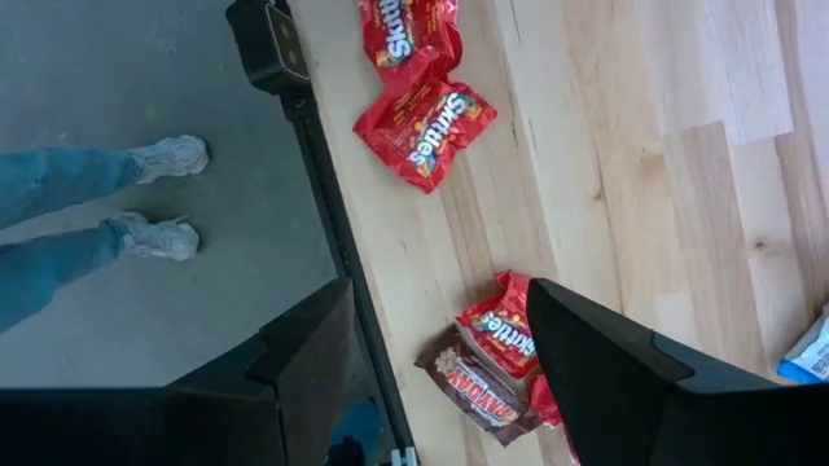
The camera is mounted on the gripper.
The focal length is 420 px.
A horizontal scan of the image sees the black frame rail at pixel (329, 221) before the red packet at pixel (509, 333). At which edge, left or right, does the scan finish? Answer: Right.
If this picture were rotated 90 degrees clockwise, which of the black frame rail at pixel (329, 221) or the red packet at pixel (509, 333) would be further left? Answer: The red packet.
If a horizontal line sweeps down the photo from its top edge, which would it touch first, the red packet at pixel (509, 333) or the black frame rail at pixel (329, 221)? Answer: The black frame rail.
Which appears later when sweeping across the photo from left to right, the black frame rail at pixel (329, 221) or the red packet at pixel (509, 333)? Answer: The red packet.
